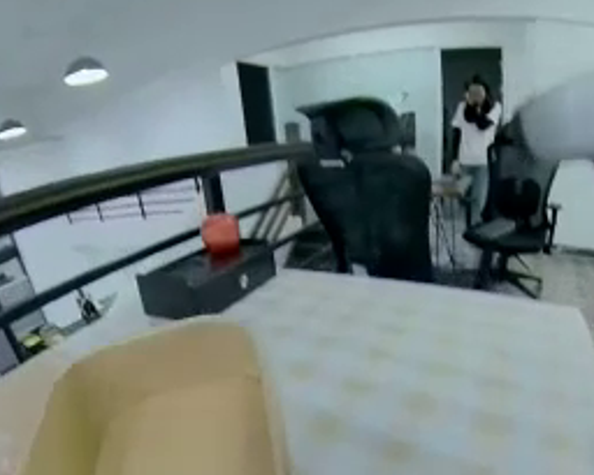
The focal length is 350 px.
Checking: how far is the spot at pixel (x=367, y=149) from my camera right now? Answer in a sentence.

The distance between the lens and the spot at pixel (x=367, y=149) is 98.6 cm.

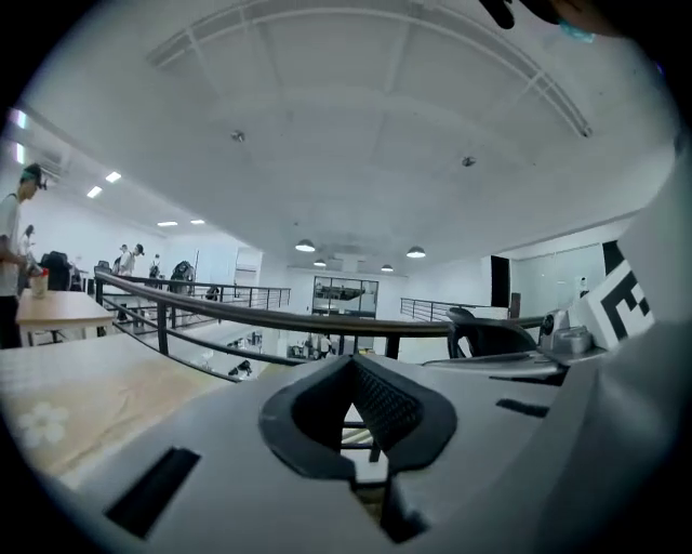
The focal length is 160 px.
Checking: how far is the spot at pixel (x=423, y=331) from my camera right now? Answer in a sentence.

The distance between the lens and the spot at pixel (x=423, y=331) is 72.9 cm.

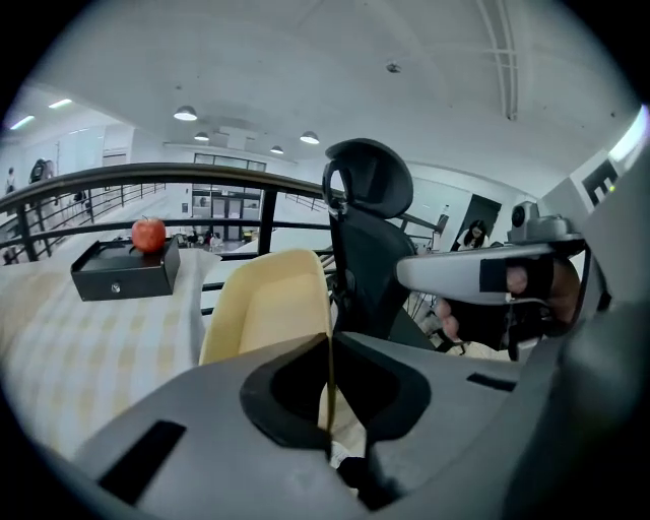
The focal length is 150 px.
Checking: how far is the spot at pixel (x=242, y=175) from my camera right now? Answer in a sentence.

The distance between the lens and the spot at pixel (x=242, y=175) is 53.8 cm.

